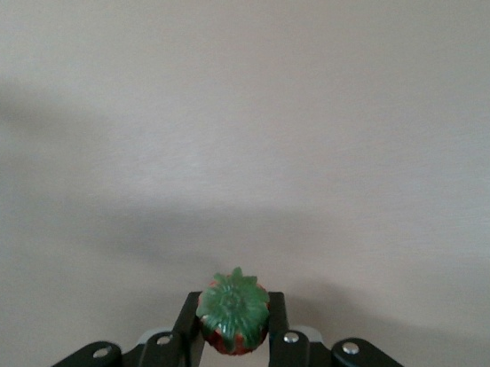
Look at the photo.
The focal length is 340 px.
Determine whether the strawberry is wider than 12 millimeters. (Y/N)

Y

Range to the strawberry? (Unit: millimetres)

about 131 millimeters

